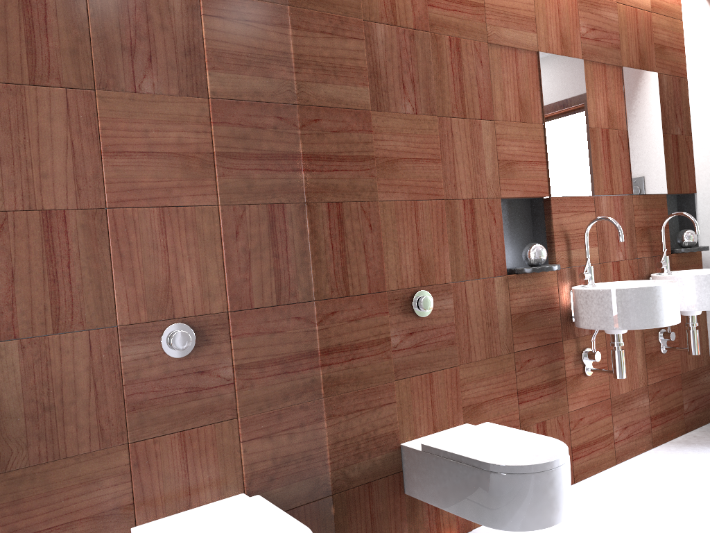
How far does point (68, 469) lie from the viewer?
1.57 m

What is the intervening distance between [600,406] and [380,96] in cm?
94

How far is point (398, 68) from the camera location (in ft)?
5.10

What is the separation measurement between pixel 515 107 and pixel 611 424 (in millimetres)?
646

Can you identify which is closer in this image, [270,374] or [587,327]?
[587,327]

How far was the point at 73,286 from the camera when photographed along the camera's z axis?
63.0 inches

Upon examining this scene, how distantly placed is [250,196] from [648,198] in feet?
3.85

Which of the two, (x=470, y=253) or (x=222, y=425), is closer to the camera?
(x=470, y=253)

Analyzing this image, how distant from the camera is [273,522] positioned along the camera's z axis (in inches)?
60.7

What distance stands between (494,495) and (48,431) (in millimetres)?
1105

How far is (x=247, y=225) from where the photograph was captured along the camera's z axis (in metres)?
1.87

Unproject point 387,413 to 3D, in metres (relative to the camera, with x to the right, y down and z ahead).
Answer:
(0.09, 0.41, 1.71)

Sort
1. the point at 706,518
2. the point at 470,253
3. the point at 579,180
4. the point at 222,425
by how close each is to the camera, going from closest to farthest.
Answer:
the point at 706,518, the point at 579,180, the point at 470,253, the point at 222,425

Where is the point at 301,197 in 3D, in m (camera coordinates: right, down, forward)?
(-0.17, -0.22, 1.98)

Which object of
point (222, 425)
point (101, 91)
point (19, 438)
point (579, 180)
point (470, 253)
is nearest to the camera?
point (579, 180)

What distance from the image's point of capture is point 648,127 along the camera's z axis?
3.39 feet

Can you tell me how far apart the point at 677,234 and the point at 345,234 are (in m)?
0.98

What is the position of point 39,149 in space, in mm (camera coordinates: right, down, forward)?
(-803, -298, 1566)

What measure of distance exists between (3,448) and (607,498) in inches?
54.0

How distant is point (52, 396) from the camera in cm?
156

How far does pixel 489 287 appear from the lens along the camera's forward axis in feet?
4.46

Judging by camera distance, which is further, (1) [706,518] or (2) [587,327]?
(2) [587,327]

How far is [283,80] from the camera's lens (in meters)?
1.96
